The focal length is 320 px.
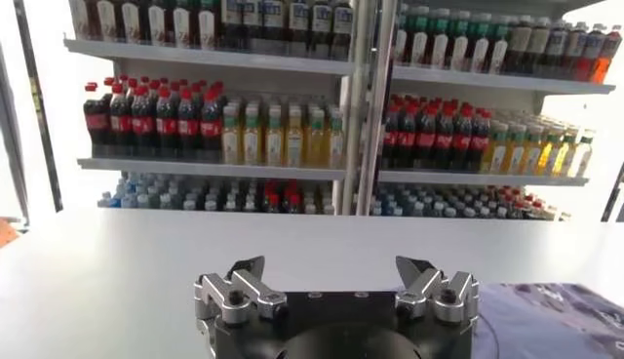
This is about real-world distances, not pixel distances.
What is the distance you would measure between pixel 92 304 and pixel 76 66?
4.833 feet

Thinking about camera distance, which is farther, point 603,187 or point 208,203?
point 603,187

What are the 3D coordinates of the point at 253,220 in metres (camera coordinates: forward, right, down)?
(0.574, -0.105, 0.064)

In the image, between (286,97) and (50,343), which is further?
(286,97)

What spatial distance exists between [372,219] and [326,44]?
2.278 ft

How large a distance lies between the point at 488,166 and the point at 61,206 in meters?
1.48

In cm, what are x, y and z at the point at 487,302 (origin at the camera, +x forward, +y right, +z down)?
(37.4, 20.5, 13.8)

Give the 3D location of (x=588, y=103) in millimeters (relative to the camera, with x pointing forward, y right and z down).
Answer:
(1329, 1152, -336)

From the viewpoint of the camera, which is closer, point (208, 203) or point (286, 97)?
point (208, 203)

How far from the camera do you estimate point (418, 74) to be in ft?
3.53

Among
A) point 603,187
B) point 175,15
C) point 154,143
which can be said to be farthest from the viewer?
point 603,187

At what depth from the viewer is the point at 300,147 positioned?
3.644 ft

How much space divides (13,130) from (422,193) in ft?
6.56

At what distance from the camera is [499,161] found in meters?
1.20

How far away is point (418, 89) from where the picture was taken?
1423 mm

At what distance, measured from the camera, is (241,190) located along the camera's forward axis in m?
1.29

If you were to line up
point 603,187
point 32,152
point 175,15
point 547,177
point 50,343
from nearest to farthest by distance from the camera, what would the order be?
1. point 50,343
2. point 175,15
3. point 547,177
4. point 603,187
5. point 32,152

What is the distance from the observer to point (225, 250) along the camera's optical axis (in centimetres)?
48.2

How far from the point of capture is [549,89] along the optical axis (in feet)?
3.75

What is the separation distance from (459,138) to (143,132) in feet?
3.57

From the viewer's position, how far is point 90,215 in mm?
545

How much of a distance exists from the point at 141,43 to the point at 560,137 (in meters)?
1.50

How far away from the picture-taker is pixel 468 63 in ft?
3.70
